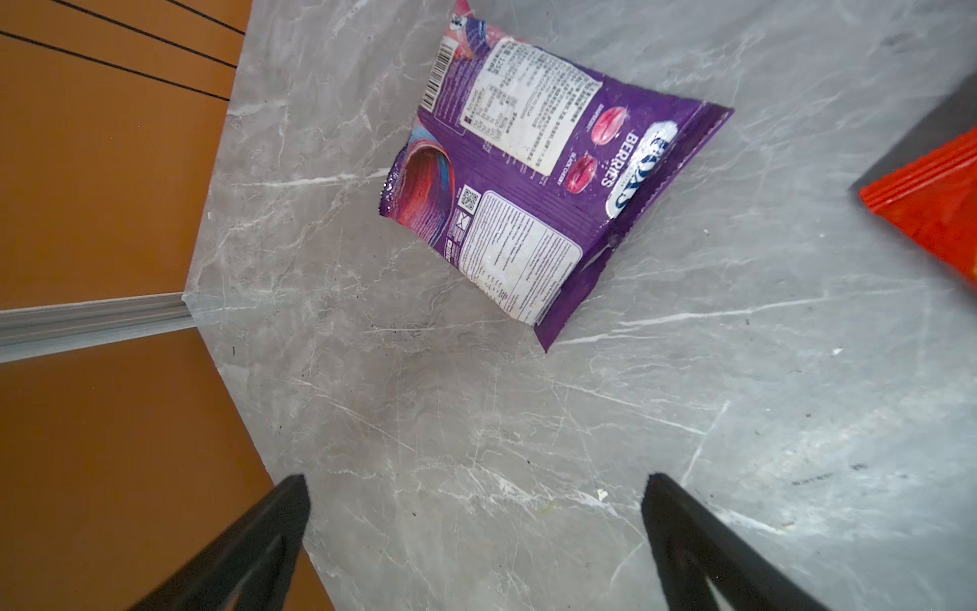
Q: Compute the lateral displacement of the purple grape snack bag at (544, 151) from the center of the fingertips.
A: Right 1.4 in.
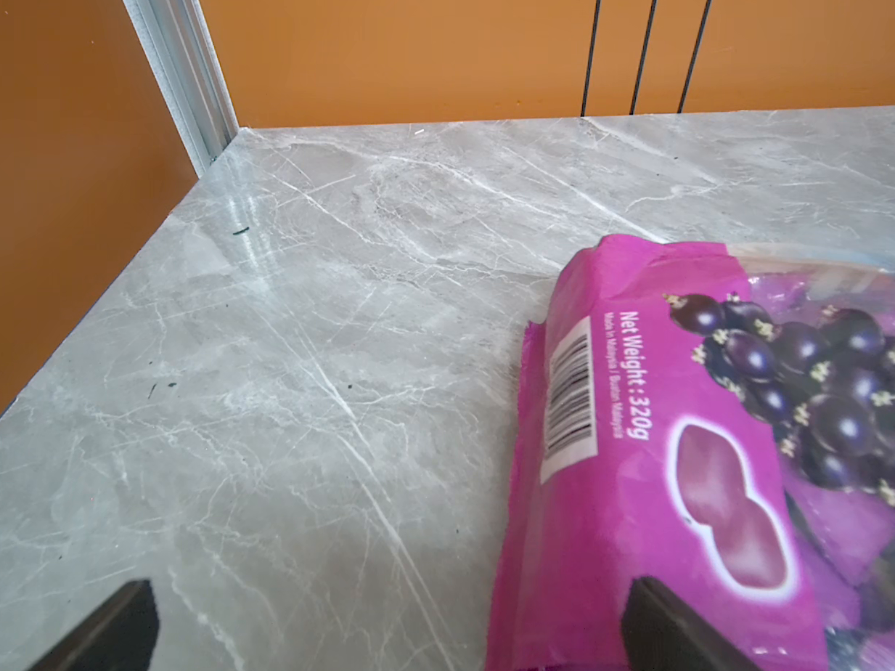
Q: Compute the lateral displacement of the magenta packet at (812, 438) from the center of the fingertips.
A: Right 4.3 in.
